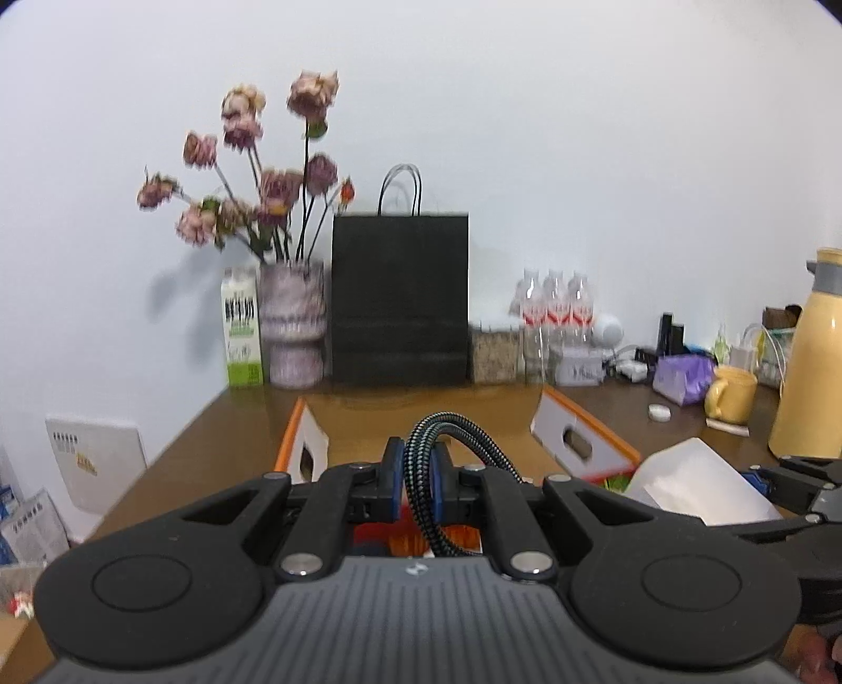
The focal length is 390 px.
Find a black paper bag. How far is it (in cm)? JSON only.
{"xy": [400, 300], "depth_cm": 72.2}
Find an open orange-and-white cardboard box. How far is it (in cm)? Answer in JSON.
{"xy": [579, 437], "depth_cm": 41.9}
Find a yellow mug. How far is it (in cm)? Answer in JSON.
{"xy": [732, 395], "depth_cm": 51.5}
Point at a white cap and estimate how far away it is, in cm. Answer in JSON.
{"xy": [659, 412], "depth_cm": 57.6}
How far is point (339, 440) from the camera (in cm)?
49.8
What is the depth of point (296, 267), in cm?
68.1
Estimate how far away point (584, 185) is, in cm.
79.5
